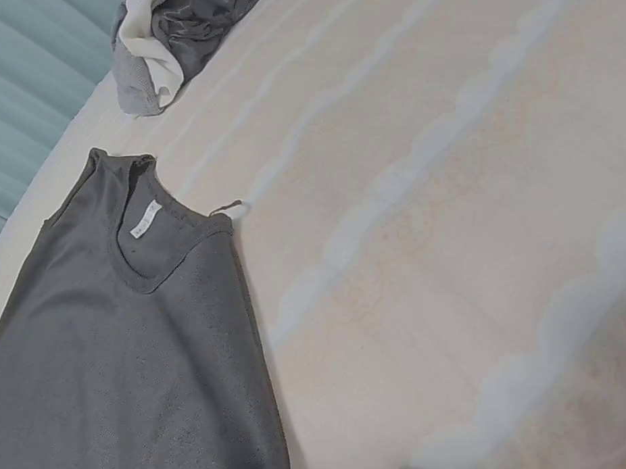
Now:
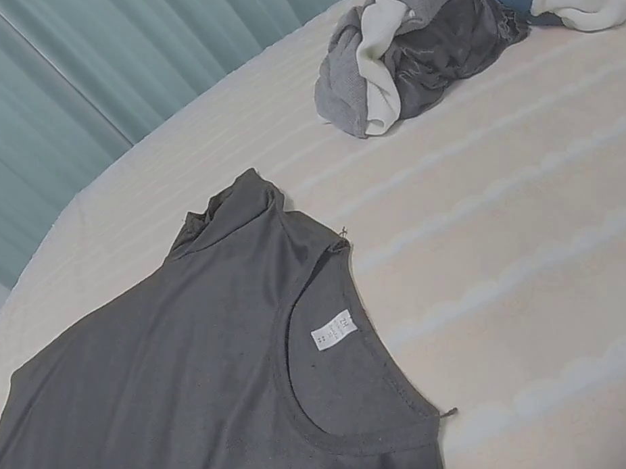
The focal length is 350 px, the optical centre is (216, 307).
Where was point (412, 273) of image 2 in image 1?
[203, 195]
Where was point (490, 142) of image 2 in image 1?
[259, 52]
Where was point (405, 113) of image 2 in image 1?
[188, 73]
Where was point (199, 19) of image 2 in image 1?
[32, 79]
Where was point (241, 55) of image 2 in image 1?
[80, 99]
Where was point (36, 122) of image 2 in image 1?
out of view
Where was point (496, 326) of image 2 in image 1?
[285, 193]
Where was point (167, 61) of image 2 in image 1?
[15, 128]
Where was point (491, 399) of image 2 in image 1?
[297, 265]
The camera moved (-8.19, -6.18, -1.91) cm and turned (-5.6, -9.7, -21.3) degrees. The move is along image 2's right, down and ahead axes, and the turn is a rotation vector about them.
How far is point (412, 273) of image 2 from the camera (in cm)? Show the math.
Match in image 1: (203, 195)
Lens distortion: too large to triangulate
Depth by eye ≈ 23.3 cm
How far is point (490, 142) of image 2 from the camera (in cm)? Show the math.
Match in image 1: (259, 52)
Lens distortion: too large to triangulate
Depth by eye ≈ 24.3 cm
